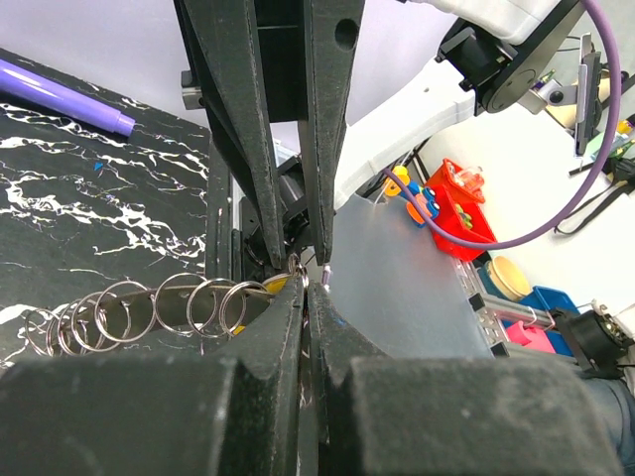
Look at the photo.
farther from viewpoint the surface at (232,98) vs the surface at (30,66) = surface at (30,66)
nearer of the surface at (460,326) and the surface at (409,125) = surface at (409,125)
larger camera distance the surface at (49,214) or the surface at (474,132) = surface at (474,132)
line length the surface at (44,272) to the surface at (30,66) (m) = 0.347
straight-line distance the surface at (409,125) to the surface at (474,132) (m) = 2.747
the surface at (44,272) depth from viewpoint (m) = 0.371
